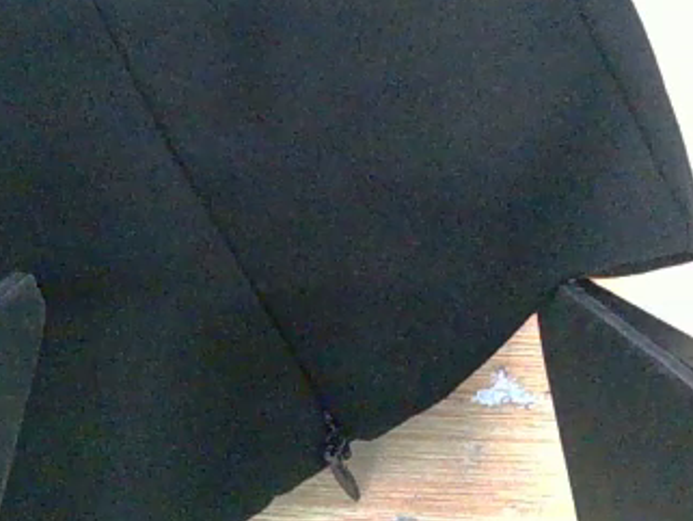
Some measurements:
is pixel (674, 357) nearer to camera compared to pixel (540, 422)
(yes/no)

Yes.

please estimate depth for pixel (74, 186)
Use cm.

16.4

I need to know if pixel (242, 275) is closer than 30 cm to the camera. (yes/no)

Yes.

